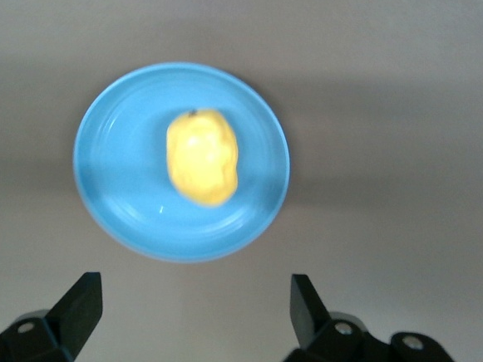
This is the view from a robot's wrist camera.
Along the line the hand is pointing, how far ahead of the fingertips does the potato at pixel (x=203, y=157) lie?
105 millimetres
Looking at the wrist feed, should the fingers be moved up or down to point at the potato at pixel (x=203, y=157)?
Up
